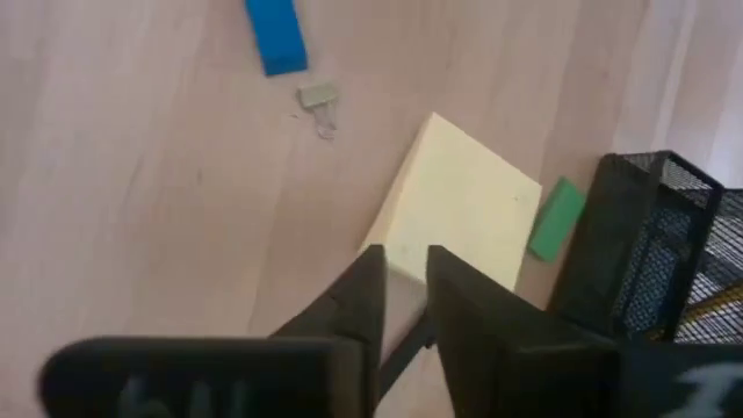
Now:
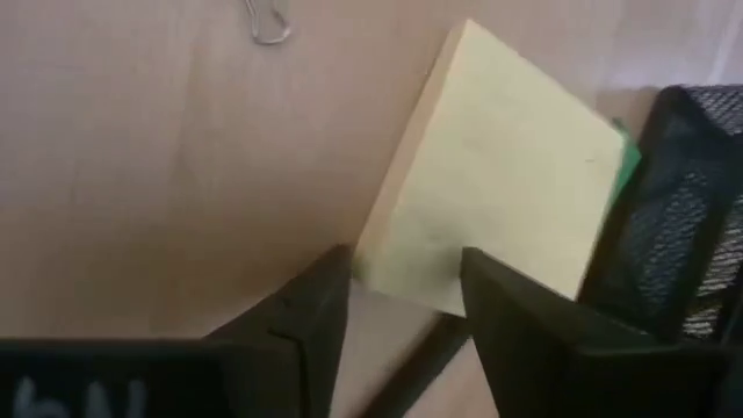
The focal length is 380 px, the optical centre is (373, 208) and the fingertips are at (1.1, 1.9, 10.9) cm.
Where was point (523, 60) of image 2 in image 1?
[467, 136]
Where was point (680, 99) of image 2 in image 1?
[616, 162]
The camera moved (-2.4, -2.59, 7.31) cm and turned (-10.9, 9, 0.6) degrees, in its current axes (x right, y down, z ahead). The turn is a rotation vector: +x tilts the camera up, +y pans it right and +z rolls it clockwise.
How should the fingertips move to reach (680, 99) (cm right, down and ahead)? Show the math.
In image 1: (616, 162)
Lens distortion: small
Corrected for the turn = (616, 162) rotated by (10.9, -9, -0.6) degrees = (546, 91)
Parallax in x = 546 − 680 = -134 px
Pixels from centre = 546 − 373 = 173 px
Depth = (focal length × move right − pixels from centre × move ahead) ÷ parallax = (380 × (-2.4) − 173 × 7.31) ÷ (-134) = (-912 − 1264.63) ÷ (-134) = -2176.63 ÷ (-134) = 16.2 cm
Right of the camera ≈ 13.3 cm
Down from the camera ≈ -4.7 cm
From the fingertips = (right, down, depth) − fingertips = (13.3, -4.7, 16.2) − (1.1, 1.9, 10.9) = (12.2, -6.6, 5.3) cm
Between the fingers? no
